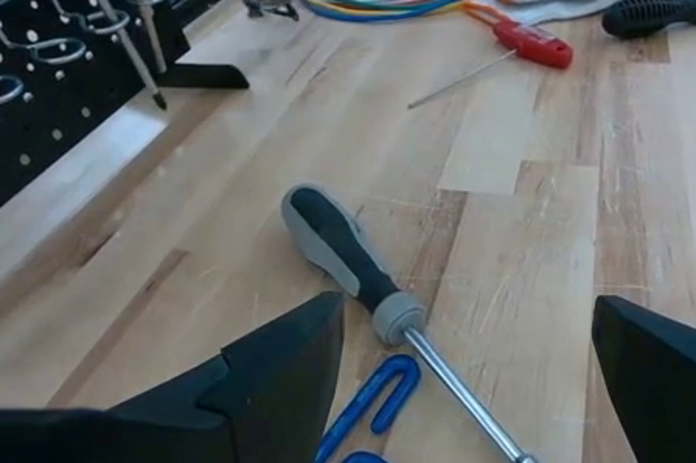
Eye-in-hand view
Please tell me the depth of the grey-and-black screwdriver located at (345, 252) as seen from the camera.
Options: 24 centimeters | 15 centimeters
24 centimeters
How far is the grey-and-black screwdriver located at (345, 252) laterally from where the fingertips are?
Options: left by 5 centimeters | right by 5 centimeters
left by 5 centimeters
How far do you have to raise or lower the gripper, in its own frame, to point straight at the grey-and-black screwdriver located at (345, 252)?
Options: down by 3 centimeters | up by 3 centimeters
down by 3 centimeters
